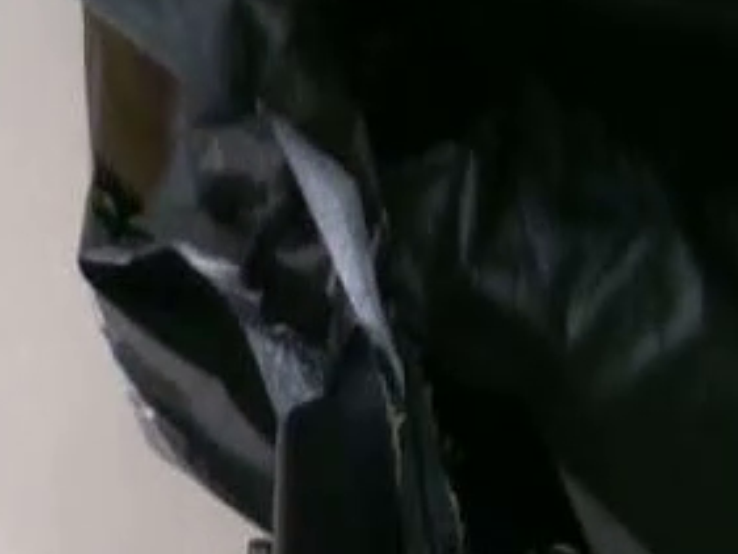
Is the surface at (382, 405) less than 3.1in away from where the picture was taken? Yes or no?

No.

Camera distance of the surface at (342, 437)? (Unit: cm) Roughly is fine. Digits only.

12

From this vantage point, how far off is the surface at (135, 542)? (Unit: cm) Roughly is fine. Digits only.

40

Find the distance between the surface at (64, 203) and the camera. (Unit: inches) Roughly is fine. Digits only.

12

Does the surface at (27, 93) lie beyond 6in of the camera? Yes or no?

Yes.

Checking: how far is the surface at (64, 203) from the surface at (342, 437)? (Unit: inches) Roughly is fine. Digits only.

9

